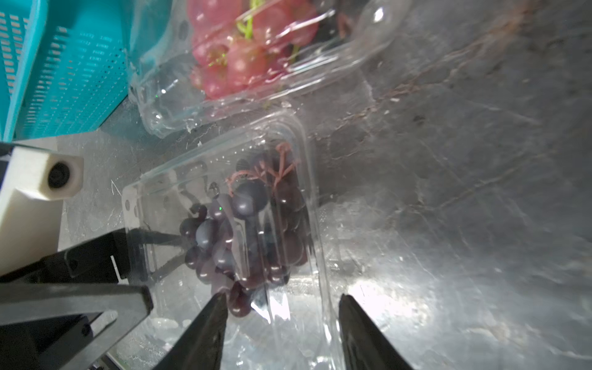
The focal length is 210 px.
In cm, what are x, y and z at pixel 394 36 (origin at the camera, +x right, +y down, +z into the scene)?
(6.3, -8.0, 11.9)

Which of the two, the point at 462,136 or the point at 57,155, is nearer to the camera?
the point at 462,136

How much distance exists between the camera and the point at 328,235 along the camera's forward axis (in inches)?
5.98

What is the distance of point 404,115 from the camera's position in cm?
12.0

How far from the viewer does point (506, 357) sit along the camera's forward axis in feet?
0.347

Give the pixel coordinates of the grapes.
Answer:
[224,237]

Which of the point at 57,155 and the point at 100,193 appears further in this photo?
the point at 100,193

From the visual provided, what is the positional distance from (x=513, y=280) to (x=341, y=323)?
89mm

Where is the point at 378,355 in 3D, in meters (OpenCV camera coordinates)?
(0.028, 0.047, 0.062)

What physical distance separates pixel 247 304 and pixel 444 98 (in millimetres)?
157

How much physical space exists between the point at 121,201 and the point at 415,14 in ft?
1.387

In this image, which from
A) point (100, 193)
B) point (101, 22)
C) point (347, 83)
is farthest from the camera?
point (100, 193)

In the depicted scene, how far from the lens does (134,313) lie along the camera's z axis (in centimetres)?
11.5

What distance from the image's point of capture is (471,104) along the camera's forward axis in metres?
0.104

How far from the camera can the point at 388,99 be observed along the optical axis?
0.406 feet

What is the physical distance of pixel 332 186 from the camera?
0.147m

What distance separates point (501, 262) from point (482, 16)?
4.42 inches

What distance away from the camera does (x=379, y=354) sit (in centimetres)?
6.2

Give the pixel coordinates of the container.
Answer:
(307, 160)
